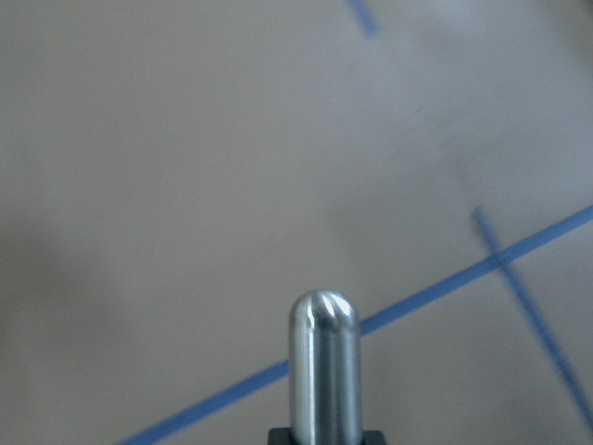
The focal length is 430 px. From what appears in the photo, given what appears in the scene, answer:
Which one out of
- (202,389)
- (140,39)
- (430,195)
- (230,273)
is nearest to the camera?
(202,389)

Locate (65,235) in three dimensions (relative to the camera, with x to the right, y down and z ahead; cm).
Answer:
(-15.9, 0.7, 29.6)

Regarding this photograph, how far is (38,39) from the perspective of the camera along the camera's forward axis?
347mm

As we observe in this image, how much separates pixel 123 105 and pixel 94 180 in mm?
65

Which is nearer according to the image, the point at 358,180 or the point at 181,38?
the point at 358,180

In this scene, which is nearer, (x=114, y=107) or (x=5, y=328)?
(x=5, y=328)

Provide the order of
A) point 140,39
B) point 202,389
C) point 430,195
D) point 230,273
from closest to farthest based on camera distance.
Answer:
1. point 202,389
2. point 230,273
3. point 430,195
4. point 140,39

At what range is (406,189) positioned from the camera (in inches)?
12.65

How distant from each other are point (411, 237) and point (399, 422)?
0.122 meters

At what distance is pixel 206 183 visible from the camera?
12.37 inches

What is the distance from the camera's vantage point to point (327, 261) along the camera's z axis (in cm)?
30.0

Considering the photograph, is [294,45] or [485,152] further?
[294,45]

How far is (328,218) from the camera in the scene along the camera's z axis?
0.311 meters

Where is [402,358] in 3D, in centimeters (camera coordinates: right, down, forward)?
(6.9, 8.7, 28.2)

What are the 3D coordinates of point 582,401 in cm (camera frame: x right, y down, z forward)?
(18.6, 11.5, 27.9)

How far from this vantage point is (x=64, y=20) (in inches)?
13.93

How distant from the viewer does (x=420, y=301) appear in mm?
295

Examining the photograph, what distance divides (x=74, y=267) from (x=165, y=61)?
17.5 centimetres

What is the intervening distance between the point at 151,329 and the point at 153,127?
0.493 ft

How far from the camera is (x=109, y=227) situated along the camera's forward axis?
0.982 feet

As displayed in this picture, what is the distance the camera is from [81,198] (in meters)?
0.305

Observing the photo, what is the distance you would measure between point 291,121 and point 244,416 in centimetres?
21.2

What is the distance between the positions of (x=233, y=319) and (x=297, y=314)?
0.448 ft
